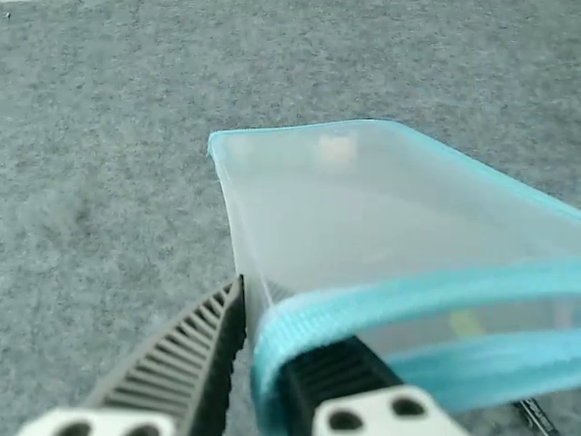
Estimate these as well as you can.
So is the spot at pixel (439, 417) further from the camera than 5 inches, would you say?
Nope.
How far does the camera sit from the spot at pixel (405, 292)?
Around 3.8 inches.
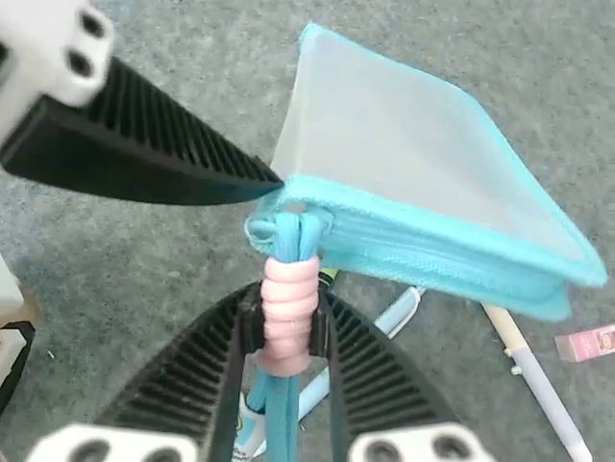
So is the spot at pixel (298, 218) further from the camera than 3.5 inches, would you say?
Yep.
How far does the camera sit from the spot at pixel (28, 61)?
Around 2.8 inches.
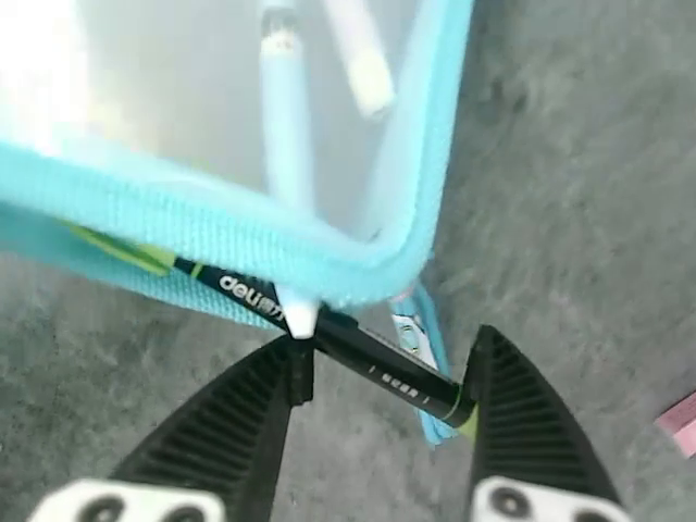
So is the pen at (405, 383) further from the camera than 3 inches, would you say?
Yep.
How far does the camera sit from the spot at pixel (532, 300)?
Around 9.2 inches.
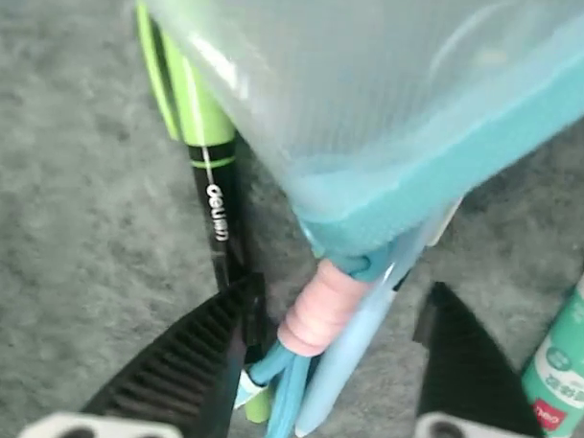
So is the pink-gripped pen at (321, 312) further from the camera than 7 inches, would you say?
Nope.
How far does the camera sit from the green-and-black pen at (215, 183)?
Around 4.0 inches.
